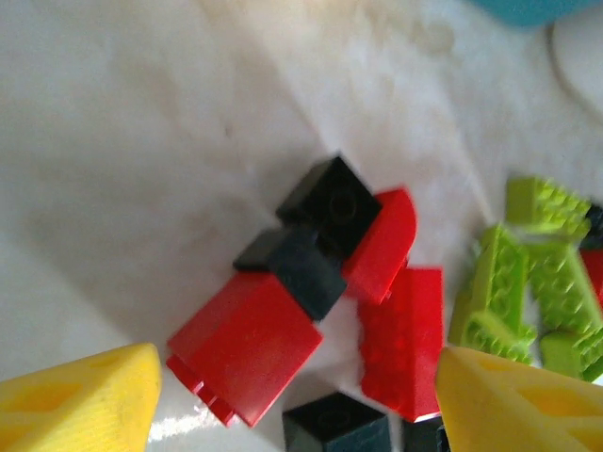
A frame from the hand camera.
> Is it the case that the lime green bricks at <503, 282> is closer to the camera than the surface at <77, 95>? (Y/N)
N
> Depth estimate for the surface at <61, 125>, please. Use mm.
124 mm from the camera.
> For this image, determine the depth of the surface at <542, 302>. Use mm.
252 mm, roughly.
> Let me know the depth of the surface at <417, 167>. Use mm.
About 208 mm from the camera.
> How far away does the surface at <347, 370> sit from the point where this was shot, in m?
I'd say 0.173 m.
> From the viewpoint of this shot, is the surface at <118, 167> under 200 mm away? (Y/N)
Y
